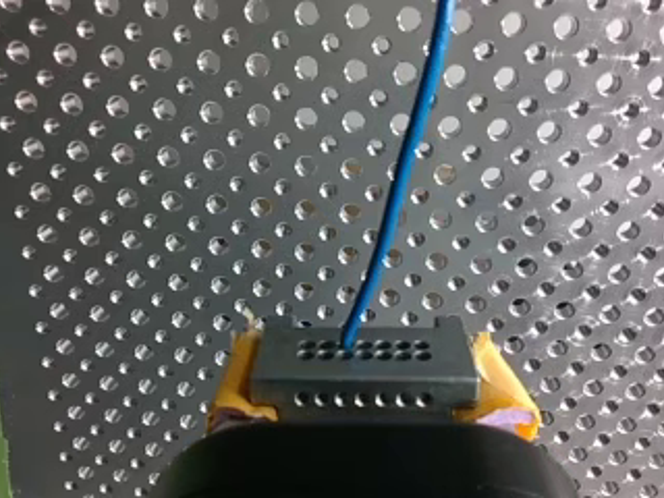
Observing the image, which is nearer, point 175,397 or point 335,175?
point 335,175

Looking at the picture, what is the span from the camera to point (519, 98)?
0.252 metres

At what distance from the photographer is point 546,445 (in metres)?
0.311

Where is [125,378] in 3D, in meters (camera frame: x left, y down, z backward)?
(0.105, 0.066, -0.322)

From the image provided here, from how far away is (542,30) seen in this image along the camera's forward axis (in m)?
0.242

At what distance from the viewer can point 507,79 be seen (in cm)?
25.2

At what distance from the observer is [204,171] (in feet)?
0.909

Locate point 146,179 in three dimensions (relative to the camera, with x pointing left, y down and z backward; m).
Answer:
(0.083, -0.031, -0.283)

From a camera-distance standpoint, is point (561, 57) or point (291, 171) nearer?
point (561, 57)

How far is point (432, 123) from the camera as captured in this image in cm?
25.9

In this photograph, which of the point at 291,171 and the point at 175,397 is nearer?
the point at 291,171

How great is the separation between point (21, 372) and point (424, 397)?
280 millimetres

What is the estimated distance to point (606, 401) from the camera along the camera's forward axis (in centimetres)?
30.1

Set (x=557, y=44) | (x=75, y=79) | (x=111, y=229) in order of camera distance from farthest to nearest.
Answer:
1. (x=111, y=229)
2. (x=75, y=79)
3. (x=557, y=44)

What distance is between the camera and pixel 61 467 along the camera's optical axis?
34.9 centimetres

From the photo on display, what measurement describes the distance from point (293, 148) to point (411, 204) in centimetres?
5.7

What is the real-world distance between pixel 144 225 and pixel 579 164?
193 millimetres

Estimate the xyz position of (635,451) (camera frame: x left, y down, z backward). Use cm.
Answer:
(-15.3, 10.2, -30.7)

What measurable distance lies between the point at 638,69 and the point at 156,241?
0.217 m

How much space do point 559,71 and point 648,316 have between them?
0.120 metres

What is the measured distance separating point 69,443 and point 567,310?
268 millimetres

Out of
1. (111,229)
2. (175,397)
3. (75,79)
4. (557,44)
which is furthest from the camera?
(175,397)

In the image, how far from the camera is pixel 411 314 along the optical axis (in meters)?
0.296
